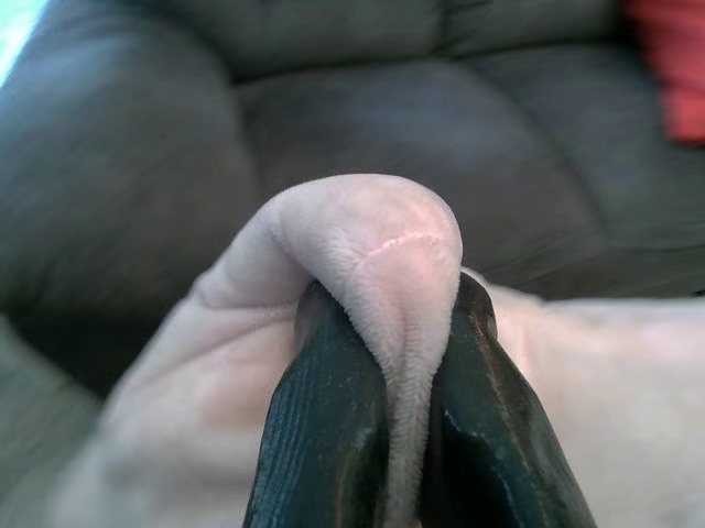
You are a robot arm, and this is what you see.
I need to know if the point at 539,99 is closer than 2000 millimeters to the camera.
yes
checking depth order, the point at 452,103 or the point at 451,17 nearer the camera? Answer in a sentence.
Between the point at 452,103 and the point at 451,17, the one closer to the camera is the point at 452,103.
camera to the point at 415,283 distance pls
Report lengths in mm. Answer in a sentence.
The depth of the point at 415,283 is 64 millimeters.
Please report the distance between the lens and the point at 126,292. Report lengths in mm. Answer in a sentence.
The camera sees the point at 126,292 at a depth of 384 millimeters.
Which one is more distant from the lens: the point at 89,176 or the point at 238,318? Answer in a sentence.
Comparing the point at 238,318 and the point at 89,176, the more distant object is the point at 89,176.
